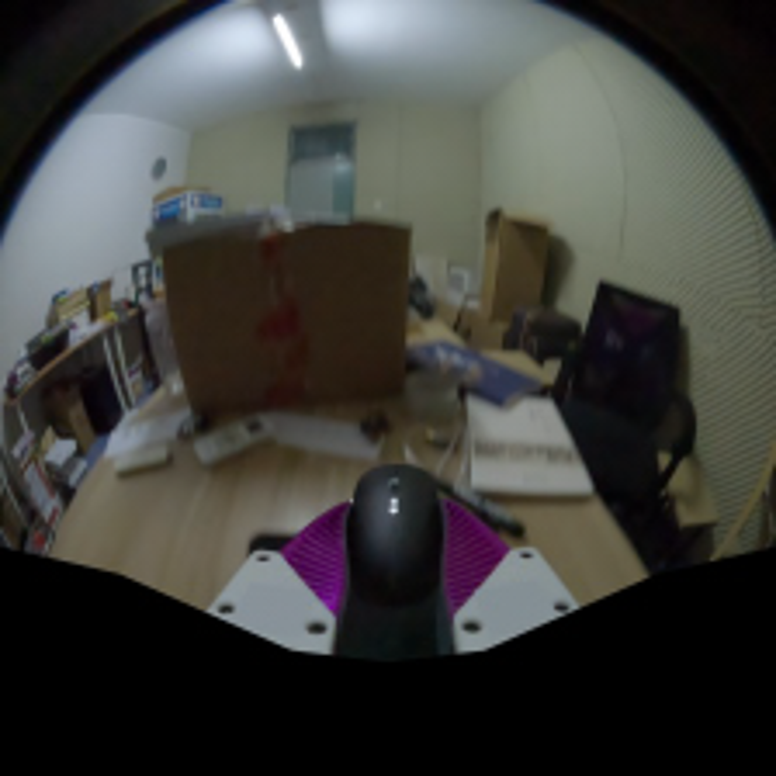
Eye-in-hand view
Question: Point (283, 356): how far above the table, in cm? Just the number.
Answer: 10.0

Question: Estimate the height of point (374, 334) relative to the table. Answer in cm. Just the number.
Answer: 12.2

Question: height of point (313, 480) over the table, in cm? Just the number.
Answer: 0.0

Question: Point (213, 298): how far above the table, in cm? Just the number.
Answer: 21.0

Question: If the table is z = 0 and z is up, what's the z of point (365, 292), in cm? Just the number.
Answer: 19.4

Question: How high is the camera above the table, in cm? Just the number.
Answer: 27.9

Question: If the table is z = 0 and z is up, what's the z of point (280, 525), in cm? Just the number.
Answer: 0.0

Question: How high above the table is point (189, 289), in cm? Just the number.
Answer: 23.2

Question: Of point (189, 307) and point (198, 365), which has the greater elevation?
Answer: point (189, 307)

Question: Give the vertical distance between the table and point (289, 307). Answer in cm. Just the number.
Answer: 18.0

